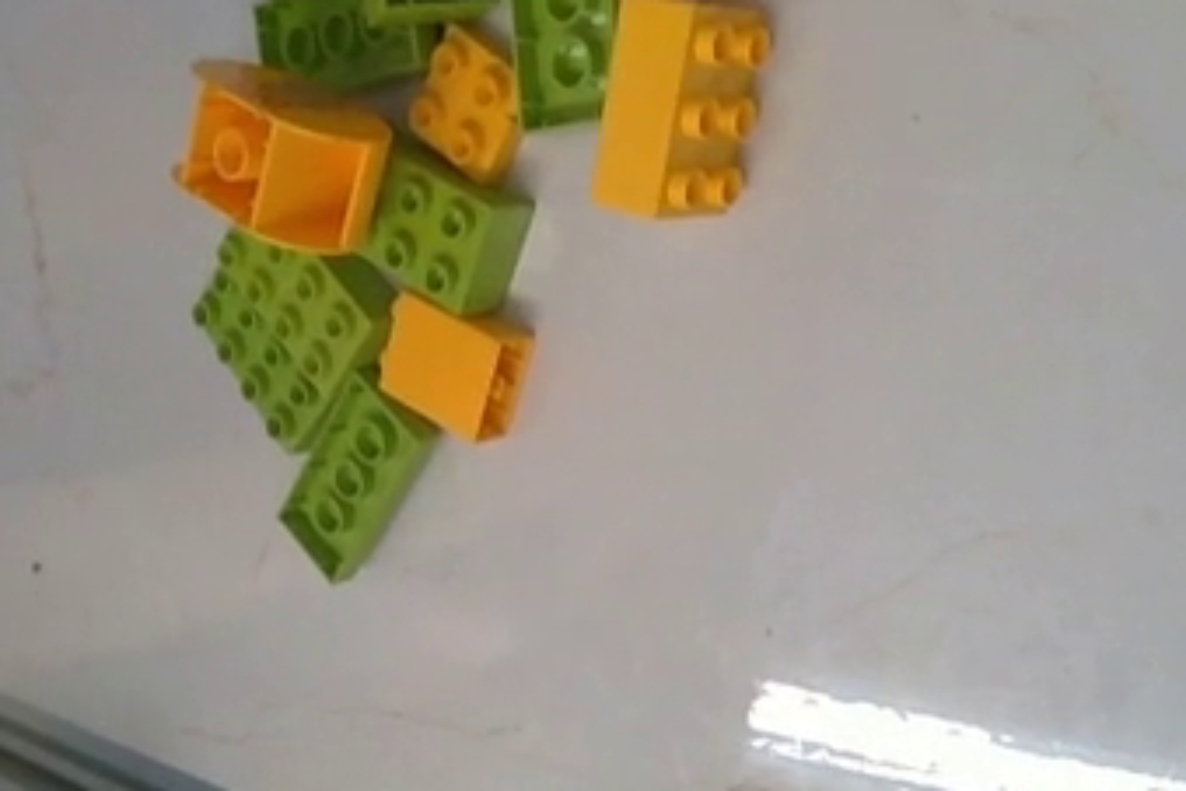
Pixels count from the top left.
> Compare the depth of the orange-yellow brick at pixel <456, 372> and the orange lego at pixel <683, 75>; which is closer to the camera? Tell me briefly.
The orange lego is nearer the lens.
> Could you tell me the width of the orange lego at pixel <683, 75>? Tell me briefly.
Around 35 millimetres, I'd say.
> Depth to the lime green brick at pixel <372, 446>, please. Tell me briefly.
That's 419 millimetres.
